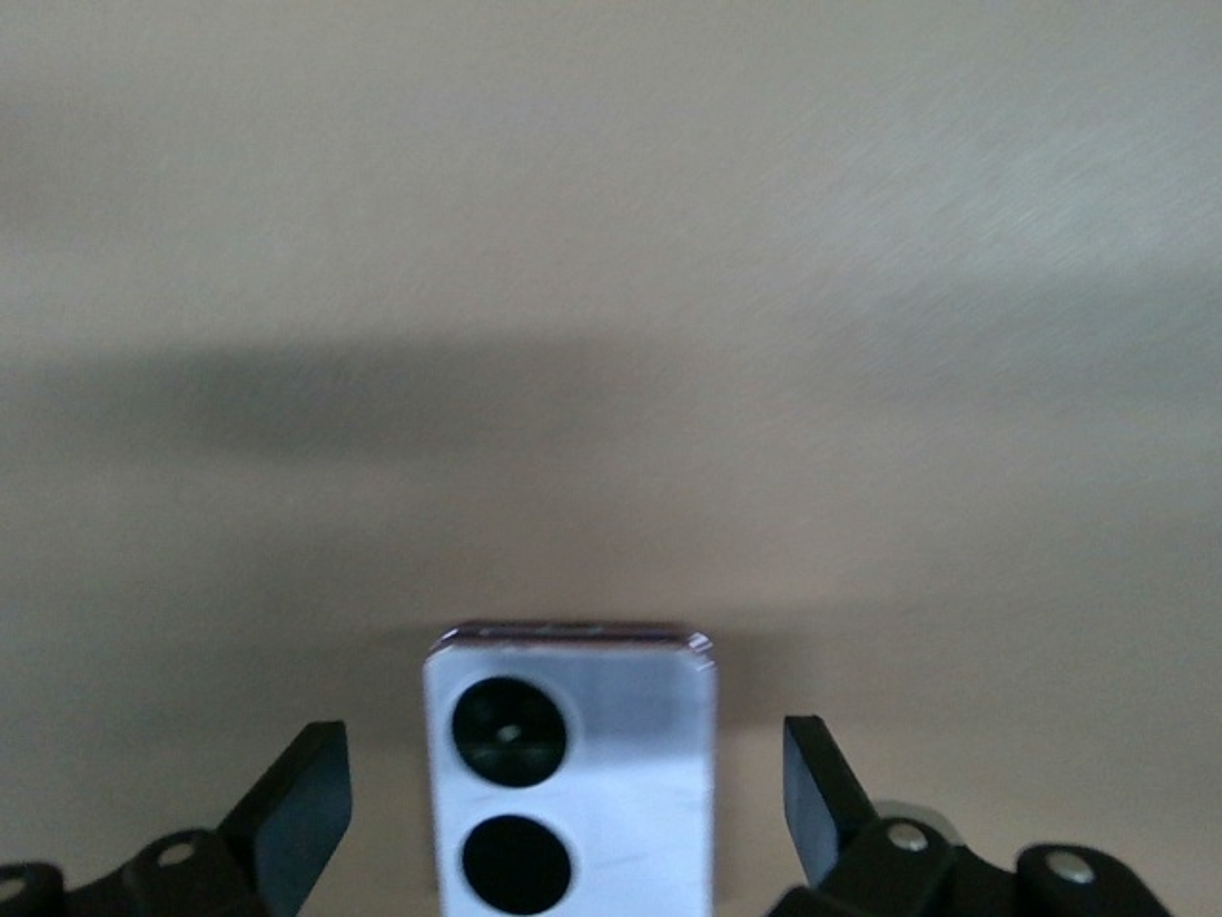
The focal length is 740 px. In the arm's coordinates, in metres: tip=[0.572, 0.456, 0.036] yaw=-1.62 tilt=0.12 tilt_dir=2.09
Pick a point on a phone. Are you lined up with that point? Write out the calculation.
Phone: at (569, 774)
Going straight down, the gripper lands at: (580, 683)
Error right in the image ≈ -0.003 m
Error up in the image ≈ -0.026 m
Image right, in the arm's axes = (cos(yaw), sin(yaw)) = (cos(-1.62), sin(-1.62)) = (-0.049, -0.999)
Image up, in the arm's axes = (-sin(yaw), cos(yaw)) = (0.999, -0.049)
Move = error right × image right + error up × image up = -0.003 × (-0.049, -0.999) + (-0.026) × (0.999, -0.049) = (-0.026, 0.004) m
Target = tip + move = (0.572, 0.456) + (-0.026, 0.004) = (0.546, 0.460) m
Length of the move = √((-0.026)² + 0.004²) = 0.026 m
Lined up (within 0.02 m)? 0.026 ≥ 0.02, so no
